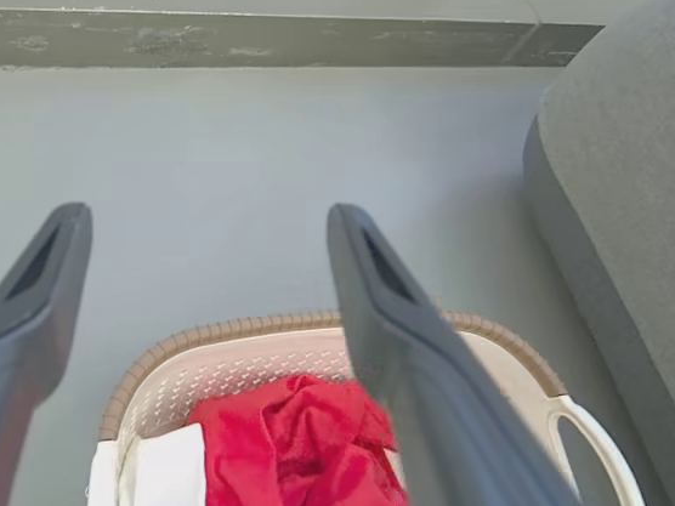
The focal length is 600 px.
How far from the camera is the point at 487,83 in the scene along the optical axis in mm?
748

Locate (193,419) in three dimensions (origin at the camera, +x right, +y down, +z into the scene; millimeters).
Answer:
(-90, 105, 374)

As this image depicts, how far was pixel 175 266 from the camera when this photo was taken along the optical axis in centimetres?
48.8

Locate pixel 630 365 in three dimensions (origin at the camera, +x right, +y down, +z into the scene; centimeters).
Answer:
(21.9, 8.5, 53.0)

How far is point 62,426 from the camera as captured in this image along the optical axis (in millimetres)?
402

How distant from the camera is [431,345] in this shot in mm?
81

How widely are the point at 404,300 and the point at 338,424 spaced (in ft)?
1.154

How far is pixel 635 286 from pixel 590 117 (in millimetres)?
134

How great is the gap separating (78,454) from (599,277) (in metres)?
0.424

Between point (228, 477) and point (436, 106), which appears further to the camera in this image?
point (436, 106)

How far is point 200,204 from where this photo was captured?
1.716ft

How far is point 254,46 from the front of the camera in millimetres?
590

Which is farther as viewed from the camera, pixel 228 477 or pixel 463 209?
pixel 463 209

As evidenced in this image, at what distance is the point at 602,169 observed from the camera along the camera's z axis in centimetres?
51.2

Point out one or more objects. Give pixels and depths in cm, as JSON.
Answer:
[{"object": "basket", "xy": [251, 335], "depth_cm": 34.6}]

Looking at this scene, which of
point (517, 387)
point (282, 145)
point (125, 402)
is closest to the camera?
point (125, 402)

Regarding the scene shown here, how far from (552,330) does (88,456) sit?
1.381 feet

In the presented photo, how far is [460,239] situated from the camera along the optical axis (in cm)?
61.8
